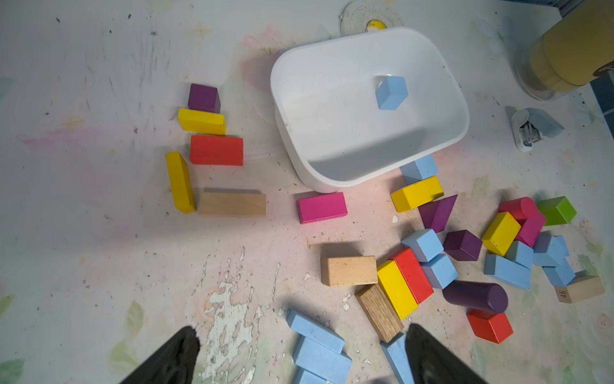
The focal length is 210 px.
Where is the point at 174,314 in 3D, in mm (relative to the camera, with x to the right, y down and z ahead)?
(-131, 106, 224)

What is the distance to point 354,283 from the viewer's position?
0.243m

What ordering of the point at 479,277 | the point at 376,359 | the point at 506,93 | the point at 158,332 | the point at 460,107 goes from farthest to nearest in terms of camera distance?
the point at 506,93
the point at 479,277
the point at 460,107
the point at 376,359
the point at 158,332

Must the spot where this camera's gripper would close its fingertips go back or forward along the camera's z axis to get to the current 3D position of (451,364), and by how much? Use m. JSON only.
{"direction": "back", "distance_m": 0.028}

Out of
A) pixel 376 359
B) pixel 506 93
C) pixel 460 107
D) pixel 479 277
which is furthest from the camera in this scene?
pixel 506 93

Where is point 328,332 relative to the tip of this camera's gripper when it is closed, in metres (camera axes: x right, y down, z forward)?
(0.031, 0.080, 0.141)

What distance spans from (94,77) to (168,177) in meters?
0.147

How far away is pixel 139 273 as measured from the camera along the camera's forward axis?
0.226 m

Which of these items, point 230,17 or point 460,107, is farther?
point 230,17

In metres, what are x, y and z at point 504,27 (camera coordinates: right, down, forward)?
(0.421, -0.343, 0.442)

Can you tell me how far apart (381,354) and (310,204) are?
0.628 feet

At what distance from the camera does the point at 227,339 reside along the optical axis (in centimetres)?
23.0

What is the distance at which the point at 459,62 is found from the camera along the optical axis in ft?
1.291

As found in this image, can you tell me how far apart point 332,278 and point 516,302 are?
30.0cm

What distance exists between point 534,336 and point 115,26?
0.700 metres

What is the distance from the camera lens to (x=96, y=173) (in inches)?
9.33

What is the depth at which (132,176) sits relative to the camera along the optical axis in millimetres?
244

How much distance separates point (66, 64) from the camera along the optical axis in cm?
25.5

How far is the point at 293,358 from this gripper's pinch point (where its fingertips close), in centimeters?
17.9

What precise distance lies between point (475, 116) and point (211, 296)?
0.488 m

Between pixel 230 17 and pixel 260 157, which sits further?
pixel 230 17

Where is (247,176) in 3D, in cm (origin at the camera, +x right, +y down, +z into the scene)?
(-6.6, -3.4, 27.1)

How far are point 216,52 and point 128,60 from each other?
0.108 metres

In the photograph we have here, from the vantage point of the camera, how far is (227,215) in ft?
0.825

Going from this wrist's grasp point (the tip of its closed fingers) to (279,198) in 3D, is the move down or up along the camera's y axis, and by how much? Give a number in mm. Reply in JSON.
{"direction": "up", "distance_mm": 58}

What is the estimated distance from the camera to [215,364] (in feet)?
0.732

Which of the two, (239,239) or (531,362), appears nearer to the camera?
(239,239)
